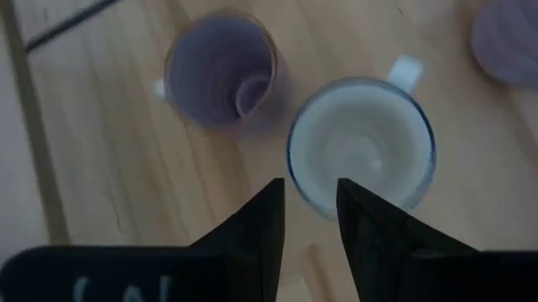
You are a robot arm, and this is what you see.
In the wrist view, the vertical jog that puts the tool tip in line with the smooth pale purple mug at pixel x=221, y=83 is 1.6 centimetres up.
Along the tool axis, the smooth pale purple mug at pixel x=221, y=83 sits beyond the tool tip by 16.8 centimetres.
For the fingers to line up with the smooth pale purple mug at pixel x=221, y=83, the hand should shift 7.1 centimetres left.
